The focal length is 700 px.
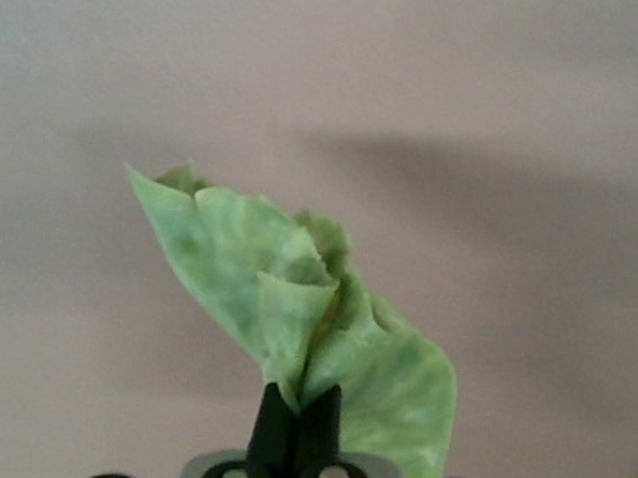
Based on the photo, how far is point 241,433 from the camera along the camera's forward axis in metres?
0.326

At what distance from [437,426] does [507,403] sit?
142 mm

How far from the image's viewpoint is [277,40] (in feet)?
0.837

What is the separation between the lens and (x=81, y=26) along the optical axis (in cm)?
26.2

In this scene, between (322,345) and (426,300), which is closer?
(322,345)

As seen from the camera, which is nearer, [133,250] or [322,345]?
[322,345]

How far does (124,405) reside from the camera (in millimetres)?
328

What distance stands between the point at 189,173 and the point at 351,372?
7.0cm

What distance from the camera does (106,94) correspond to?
0.890 ft

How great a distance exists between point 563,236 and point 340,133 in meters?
0.096

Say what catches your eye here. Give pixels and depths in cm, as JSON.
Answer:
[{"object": "lettuce", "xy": [302, 311], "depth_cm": 15.7}]

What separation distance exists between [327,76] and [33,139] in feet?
0.404

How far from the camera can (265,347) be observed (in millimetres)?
163

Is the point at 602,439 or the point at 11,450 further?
the point at 11,450

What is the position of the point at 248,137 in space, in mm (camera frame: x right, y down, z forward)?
(-27, -40, 271)

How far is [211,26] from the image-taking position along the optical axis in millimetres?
256

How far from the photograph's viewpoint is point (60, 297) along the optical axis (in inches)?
12.20

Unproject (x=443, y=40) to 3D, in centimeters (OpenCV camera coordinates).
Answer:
(4.5, -7.2, 24.7)
